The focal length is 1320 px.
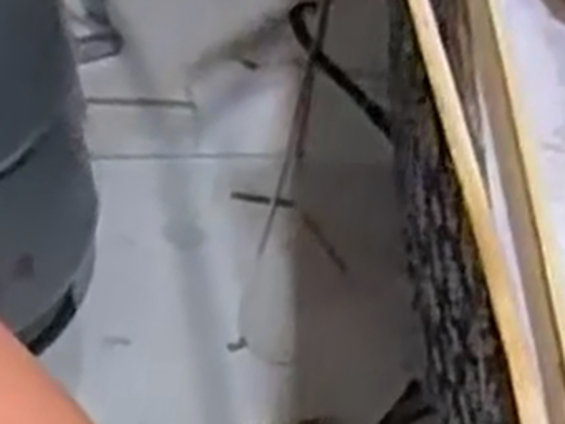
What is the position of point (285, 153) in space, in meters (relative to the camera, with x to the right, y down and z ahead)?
(0.004, -0.063, 1.415)

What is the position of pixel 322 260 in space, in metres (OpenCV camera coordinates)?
(0.041, 0.048, 1.333)

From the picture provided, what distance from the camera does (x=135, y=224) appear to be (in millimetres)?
1386

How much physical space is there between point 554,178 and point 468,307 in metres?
0.418

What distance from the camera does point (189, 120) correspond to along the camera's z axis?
1459 mm

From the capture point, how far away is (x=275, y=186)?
1392 mm

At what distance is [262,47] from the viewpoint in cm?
154.2

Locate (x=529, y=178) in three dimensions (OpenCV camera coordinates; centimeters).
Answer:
(8.6, -1.2, 45.2)

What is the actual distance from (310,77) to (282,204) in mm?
177

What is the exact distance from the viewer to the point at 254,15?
1.602 m

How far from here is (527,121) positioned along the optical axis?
464mm

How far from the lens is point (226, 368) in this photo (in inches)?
50.66

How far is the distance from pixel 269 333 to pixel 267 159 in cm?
20.6

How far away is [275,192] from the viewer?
1388 mm

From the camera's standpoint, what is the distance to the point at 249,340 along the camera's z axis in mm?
1304
